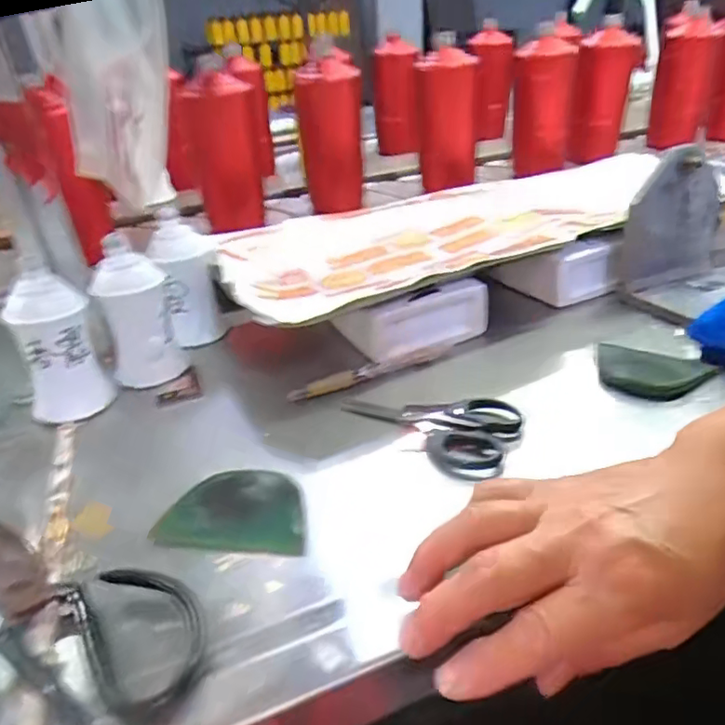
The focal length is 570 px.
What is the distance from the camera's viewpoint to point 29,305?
39.9cm

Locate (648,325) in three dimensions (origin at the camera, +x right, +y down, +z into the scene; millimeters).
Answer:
(239, -31, 479)

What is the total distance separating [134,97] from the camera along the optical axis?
1.349ft

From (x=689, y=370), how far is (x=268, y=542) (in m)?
0.315

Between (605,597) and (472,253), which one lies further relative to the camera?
(472,253)

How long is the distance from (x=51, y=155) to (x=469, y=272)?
334mm

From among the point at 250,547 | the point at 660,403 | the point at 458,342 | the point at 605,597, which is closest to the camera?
the point at 605,597

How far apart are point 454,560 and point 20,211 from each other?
39.9cm

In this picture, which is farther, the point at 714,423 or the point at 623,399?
the point at 623,399

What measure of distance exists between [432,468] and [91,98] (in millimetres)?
315

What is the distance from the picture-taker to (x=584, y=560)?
214 millimetres

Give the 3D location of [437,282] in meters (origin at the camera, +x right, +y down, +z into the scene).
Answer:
(0.060, -0.063, 0.453)

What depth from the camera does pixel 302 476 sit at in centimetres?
35.1

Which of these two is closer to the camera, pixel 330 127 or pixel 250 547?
pixel 250 547

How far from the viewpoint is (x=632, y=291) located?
0.524 m

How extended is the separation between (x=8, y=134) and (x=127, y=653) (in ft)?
1.176

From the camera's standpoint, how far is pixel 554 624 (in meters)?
0.211

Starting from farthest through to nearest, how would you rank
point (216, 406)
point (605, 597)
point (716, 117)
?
1. point (716, 117)
2. point (216, 406)
3. point (605, 597)

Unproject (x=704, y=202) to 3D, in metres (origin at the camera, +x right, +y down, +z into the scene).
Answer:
(0.306, -0.144, 0.513)

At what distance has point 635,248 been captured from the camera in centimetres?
53.3

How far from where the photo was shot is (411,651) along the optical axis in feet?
0.766

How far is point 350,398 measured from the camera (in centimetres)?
42.8

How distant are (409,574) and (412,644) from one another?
2.8cm
